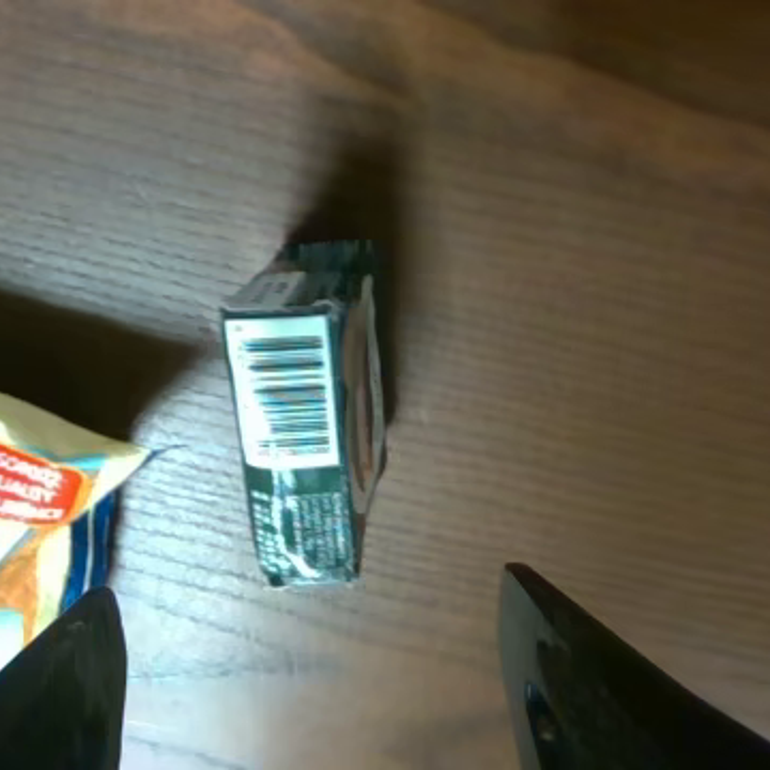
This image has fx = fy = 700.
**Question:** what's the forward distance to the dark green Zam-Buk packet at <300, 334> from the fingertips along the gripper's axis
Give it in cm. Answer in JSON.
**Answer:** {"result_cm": 4.2}

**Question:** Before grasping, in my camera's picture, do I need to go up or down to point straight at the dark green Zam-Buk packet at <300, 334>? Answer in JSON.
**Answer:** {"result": "up"}

